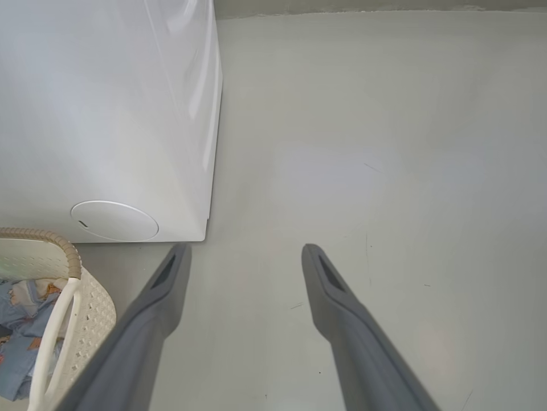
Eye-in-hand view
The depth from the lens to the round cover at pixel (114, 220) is thirty-two centimetres.
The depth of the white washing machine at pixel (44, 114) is twenty centimetres.
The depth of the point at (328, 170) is forty-eight centimetres.
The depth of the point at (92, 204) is twenty-nine centimetres.
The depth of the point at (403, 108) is fifty-eight centimetres.
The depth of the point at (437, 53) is seventy centimetres.
